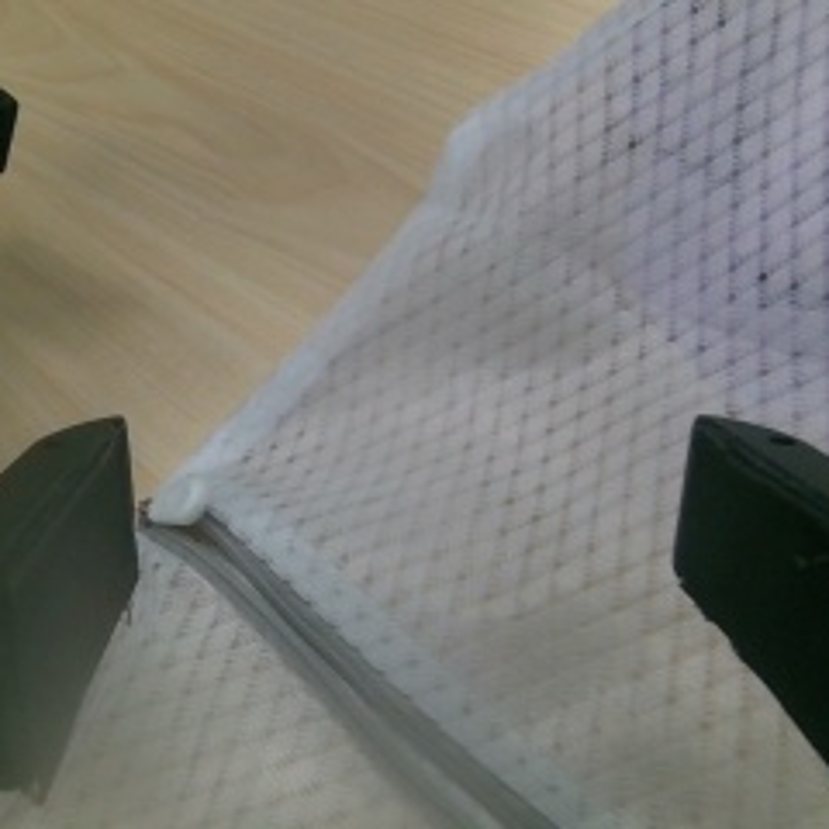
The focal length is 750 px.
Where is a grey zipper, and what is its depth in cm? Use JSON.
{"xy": [333, 651], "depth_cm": 16.1}
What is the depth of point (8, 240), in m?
0.257
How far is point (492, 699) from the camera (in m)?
0.148
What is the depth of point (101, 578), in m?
0.089
